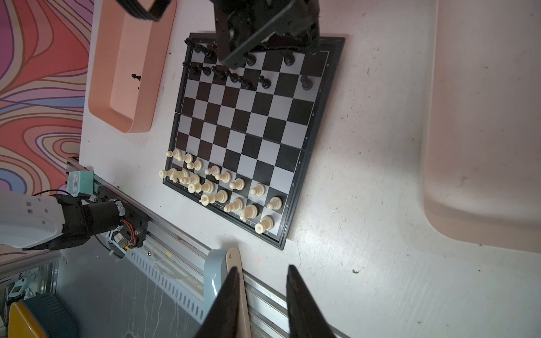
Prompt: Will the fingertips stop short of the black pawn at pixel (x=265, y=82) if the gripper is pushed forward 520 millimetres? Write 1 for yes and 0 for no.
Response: 0

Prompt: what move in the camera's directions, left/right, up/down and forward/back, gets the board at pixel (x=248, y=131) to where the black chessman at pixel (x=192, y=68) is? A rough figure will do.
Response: left by 93 millimetres, up by 103 millimetres, forward by 39 millimetres

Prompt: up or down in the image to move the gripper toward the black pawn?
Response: up

